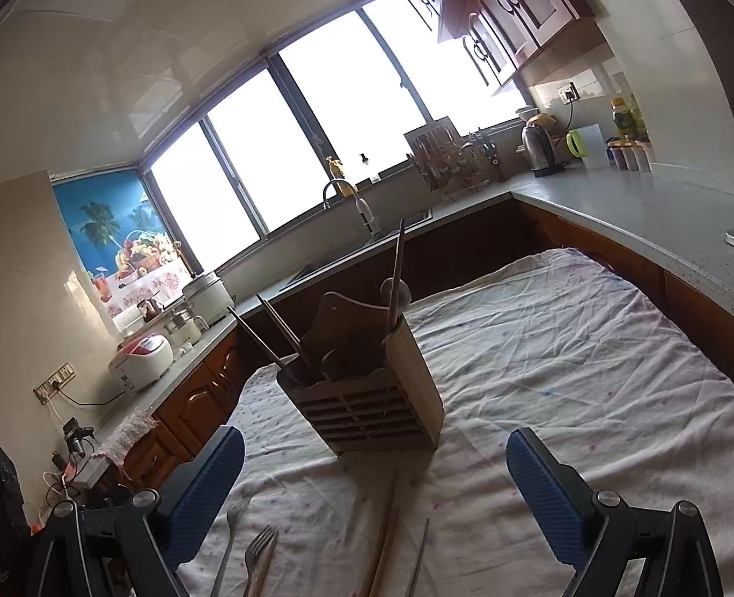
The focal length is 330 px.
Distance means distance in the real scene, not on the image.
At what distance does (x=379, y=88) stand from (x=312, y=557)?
217.7 cm

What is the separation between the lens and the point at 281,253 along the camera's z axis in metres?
2.096

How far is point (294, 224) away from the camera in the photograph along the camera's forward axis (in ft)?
7.089

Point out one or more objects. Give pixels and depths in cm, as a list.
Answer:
- slatted wooden utensil holder [366, 396]: 32.3 cm
- metal chopstick [410, 594]: 18.0 cm

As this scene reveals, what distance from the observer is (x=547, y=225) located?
0.896 metres

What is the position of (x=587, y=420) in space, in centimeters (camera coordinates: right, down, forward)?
(21.1, 11.0, 24.8)

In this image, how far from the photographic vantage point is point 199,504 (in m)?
0.070

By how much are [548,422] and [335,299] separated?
0.261m

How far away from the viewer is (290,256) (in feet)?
6.863

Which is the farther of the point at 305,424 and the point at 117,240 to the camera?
the point at 117,240

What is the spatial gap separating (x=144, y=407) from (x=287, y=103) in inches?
75.38

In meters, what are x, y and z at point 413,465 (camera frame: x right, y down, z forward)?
(0.050, 0.176, 0.318)

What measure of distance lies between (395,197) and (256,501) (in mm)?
1704

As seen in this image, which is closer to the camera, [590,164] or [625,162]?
[625,162]

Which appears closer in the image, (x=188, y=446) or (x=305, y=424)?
(x=305, y=424)

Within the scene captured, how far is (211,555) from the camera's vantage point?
0.292 meters

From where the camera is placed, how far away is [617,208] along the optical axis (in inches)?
20.64

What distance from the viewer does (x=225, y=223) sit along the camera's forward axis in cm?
224.9
